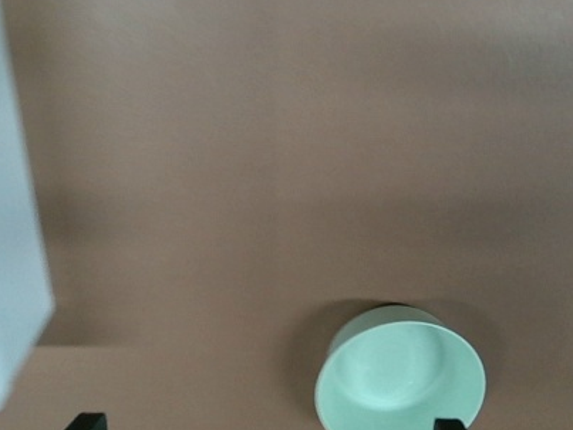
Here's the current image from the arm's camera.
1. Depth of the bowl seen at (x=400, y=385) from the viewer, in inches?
Roughly 16.9 in from the viewpoint.
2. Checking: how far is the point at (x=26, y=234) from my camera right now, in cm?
I'd say 36.7 cm.
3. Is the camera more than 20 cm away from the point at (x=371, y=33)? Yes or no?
yes
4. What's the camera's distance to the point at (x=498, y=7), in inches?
I'd estimate 13.4 in.
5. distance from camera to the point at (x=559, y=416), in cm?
Approximately 44.2 cm.
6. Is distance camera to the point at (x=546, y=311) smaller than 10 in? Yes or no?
no
